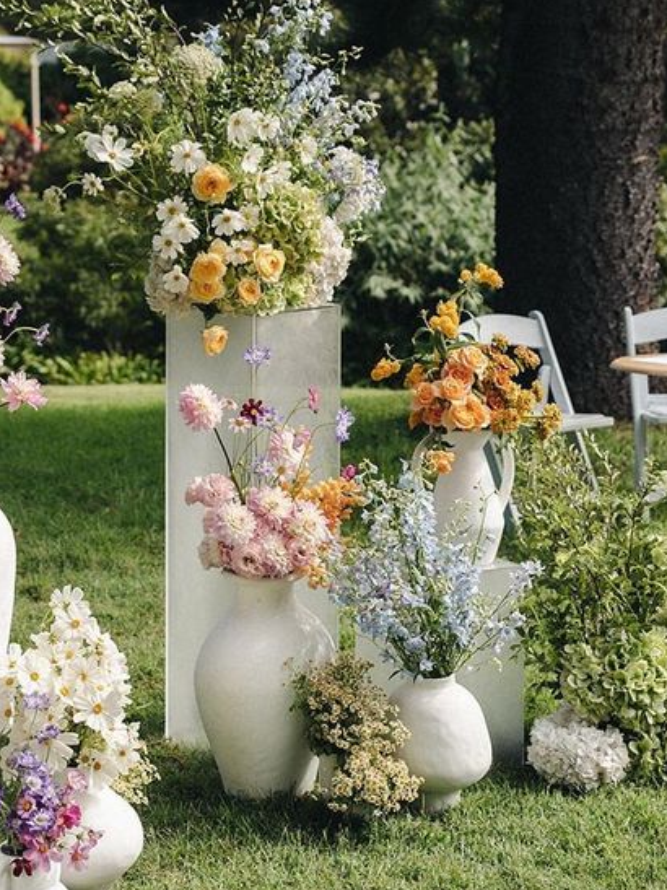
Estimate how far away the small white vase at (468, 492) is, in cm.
468.4
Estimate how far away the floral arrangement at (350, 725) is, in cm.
407.8
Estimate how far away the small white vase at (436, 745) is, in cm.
421.5
